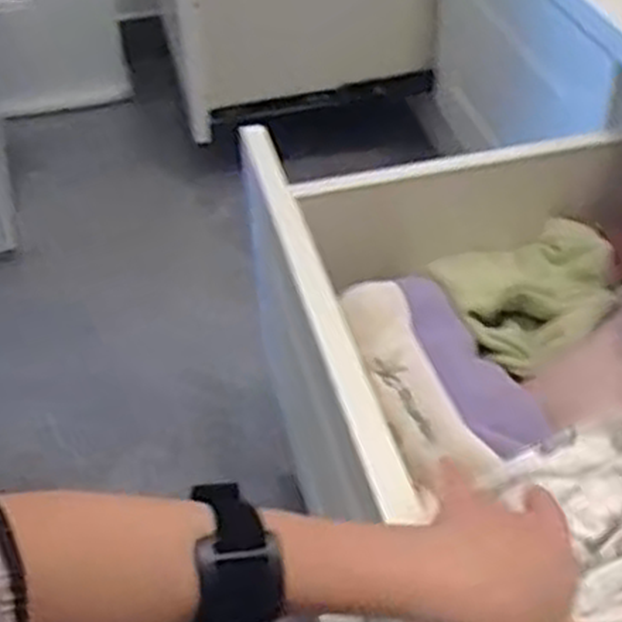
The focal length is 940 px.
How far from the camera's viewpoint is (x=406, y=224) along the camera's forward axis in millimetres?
944

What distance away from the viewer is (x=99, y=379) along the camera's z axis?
1.146 meters

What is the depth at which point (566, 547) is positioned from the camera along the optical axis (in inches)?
18.75

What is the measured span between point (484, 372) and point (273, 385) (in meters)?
0.388

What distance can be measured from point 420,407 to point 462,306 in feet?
0.459

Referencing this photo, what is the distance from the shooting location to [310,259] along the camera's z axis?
0.930 meters

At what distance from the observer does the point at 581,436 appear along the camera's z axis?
57.9 centimetres

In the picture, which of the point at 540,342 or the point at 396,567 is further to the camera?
the point at 540,342

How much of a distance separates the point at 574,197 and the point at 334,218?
243 mm

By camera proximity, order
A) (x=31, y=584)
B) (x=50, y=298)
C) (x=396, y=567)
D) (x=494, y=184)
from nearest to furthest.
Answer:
1. (x=31, y=584)
2. (x=396, y=567)
3. (x=494, y=184)
4. (x=50, y=298)

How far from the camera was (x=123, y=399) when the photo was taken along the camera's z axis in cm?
113.7

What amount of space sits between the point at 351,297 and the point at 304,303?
16.4cm

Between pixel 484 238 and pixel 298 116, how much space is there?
557mm

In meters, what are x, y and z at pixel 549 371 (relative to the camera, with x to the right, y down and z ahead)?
(0.199, 0.051, 0.804)

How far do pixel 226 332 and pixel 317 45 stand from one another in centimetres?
45.4

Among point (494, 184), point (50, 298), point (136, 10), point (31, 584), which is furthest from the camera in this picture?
point (136, 10)

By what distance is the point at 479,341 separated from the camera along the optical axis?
79.9cm

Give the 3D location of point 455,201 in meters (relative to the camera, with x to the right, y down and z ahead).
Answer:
(0.141, -0.108, 0.937)

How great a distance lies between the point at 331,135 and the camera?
1.520 m

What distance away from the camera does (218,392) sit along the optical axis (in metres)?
1.121

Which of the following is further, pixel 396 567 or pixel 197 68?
pixel 197 68

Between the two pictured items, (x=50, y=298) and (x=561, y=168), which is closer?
(x=561, y=168)

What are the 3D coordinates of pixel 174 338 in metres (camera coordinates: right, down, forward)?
(-0.173, 0.035, 1.178)
